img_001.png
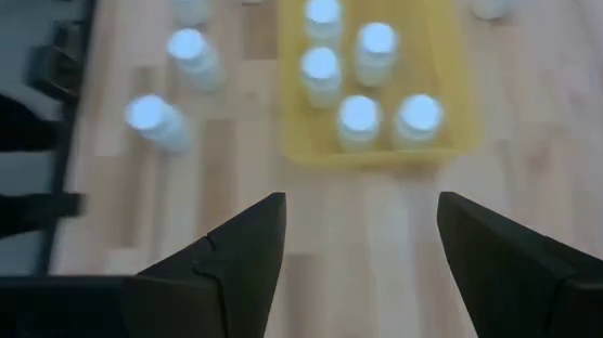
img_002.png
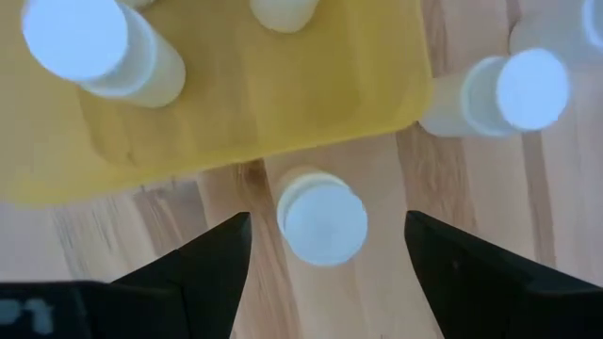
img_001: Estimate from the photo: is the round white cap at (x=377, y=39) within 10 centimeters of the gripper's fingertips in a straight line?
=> nope
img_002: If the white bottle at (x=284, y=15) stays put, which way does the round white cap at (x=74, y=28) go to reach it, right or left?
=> right
